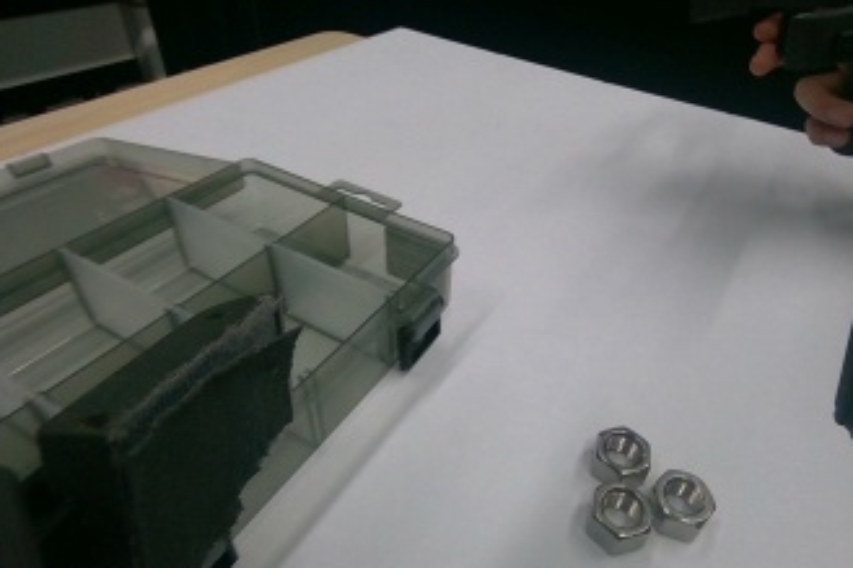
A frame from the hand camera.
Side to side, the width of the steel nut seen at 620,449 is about 0.9 inches.
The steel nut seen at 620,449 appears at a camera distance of 8.8 inches.
